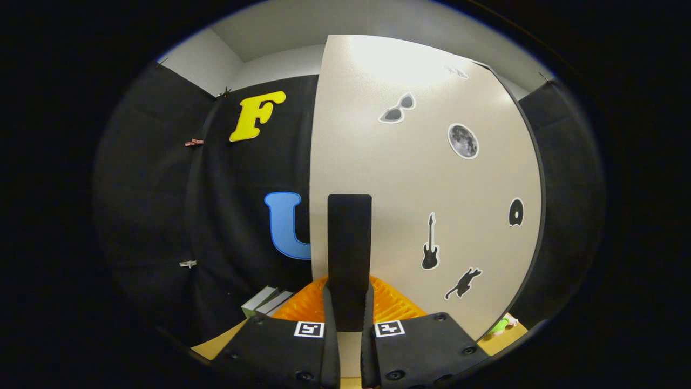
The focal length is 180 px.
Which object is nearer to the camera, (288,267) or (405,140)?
(405,140)

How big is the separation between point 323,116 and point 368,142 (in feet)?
0.207

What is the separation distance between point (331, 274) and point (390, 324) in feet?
0.216

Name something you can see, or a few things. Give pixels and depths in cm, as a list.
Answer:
- black vertical handle (349, 243): 12.3 cm
- pale cabinet door (421, 178): 17.5 cm

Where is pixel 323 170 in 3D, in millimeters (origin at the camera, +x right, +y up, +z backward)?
(-25, 32, -175)

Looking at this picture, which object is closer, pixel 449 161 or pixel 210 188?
pixel 449 161

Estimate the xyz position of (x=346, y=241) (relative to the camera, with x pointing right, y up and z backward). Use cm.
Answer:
(0.0, -3.6, -12.3)

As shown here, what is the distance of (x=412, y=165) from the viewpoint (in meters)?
0.176

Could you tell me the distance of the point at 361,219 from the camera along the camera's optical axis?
124 millimetres

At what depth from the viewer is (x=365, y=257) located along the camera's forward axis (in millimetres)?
124

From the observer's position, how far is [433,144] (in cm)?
17.6

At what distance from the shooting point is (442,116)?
0.177 metres

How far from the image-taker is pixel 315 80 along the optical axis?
658 millimetres

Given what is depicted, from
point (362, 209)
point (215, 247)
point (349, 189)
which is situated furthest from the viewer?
point (215, 247)

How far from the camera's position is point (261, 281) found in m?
0.569

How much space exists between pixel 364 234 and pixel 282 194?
533 millimetres

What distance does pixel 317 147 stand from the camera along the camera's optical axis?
175 millimetres

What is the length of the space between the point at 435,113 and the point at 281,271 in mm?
706
